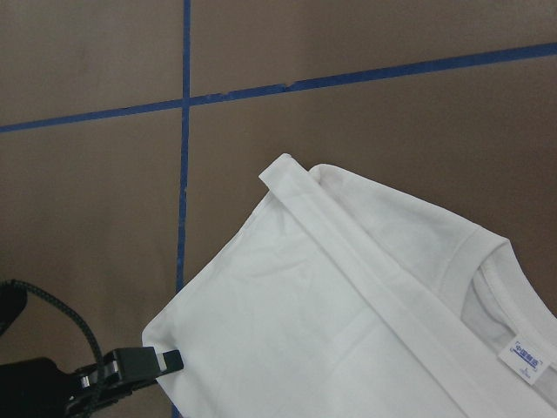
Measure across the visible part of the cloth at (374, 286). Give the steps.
Real span ≈ 32.7 cm
Opposite edges: (186, 286), (530, 286)
Span in pixels = 530 − 186 = 344 px
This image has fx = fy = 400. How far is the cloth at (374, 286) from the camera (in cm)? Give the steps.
Distance from the camera = focal length × real span ÷ span in pixels = 400 × 32.7 ÷ 344 = 38.0 cm
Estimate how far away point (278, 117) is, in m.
0.416
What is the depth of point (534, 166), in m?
0.322
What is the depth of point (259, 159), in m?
0.423
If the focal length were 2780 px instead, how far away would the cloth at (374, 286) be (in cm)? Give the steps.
Distance from the camera = focal length × real span ÷ span in pixels = 2780 × 32.7 ÷ 344 = 264.3 cm
